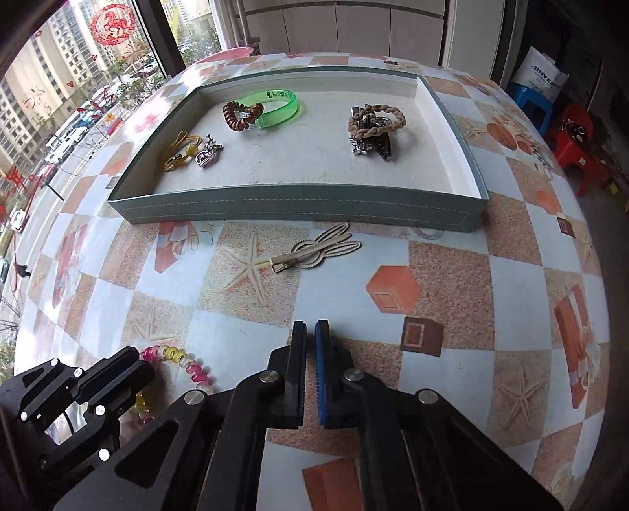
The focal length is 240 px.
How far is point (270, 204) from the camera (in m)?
0.15
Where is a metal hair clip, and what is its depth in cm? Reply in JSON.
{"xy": [309, 252], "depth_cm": 15.0}
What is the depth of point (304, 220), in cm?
16.0
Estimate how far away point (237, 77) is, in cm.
22.8
